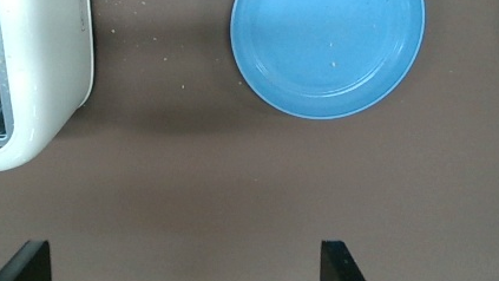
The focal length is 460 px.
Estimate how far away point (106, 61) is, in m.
0.495
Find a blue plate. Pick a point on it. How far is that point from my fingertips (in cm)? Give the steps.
Where the fingertips would meet: at (187, 249), depth ≈ 16.4 cm
Blue plate: at (328, 15), depth ≈ 48.0 cm
Forward = object depth − fingertip depth = 48.0 − 16.4 = 31.6 cm
Right of the fingertips ≈ 12.8 cm
Down from the fingertips ≈ -12.6 cm
Distance = √(forward² + right² + down²) = √(31.6² + 12.8² + (-12.6)²) = 36.3 cm
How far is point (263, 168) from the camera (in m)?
0.536
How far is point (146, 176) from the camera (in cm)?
53.6
